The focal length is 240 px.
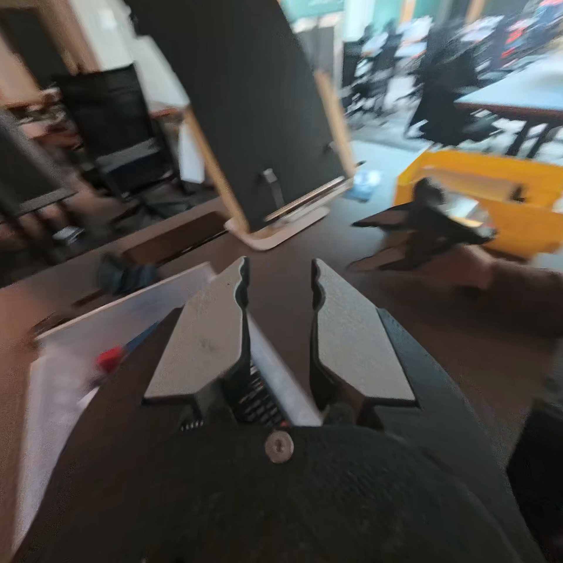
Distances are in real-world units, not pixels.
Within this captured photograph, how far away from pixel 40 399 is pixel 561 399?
26.25 inches

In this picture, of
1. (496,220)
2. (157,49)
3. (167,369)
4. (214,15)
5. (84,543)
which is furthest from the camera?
(496,220)

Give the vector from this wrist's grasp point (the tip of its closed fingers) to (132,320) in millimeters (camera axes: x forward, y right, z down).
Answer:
(174, -206, 69)

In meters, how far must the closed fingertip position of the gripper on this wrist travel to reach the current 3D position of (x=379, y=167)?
0.782

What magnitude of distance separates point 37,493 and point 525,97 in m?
2.306

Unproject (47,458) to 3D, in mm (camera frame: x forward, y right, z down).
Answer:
(205, -203, 154)

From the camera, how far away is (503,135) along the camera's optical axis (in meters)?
2.790

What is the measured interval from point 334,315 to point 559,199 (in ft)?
2.256

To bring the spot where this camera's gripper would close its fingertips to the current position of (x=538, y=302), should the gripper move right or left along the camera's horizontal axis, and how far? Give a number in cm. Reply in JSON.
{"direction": "right", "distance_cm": 35.4}

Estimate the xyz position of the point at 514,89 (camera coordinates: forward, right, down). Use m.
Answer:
(1.476, 1.456, -1.200)

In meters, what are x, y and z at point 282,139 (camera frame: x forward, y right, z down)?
(0.430, 0.002, -0.259)

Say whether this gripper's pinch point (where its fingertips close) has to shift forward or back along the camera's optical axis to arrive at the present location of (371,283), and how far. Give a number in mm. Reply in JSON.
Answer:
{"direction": "forward", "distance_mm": 278}

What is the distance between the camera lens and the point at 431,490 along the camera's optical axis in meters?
0.044

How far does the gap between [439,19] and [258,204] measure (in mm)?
6815

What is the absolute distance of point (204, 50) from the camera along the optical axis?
0.356m

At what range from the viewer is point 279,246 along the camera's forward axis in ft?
1.715

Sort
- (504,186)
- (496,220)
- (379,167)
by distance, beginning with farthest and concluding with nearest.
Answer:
(379,167) → (504,186) → (496,220)

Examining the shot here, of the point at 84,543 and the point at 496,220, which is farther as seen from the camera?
the point at 496,220

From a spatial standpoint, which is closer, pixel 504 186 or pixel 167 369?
pixel 167 369

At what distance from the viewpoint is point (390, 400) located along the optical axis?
2.46 inches

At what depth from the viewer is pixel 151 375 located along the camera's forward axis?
6.8 cm

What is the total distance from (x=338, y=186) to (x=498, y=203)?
27.9cm

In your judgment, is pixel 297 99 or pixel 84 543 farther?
pixel 297 99

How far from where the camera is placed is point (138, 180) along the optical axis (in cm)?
162.9

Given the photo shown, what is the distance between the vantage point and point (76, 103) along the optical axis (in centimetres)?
118.5

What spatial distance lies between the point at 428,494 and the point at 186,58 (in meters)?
0.495

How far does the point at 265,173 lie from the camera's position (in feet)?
1.339
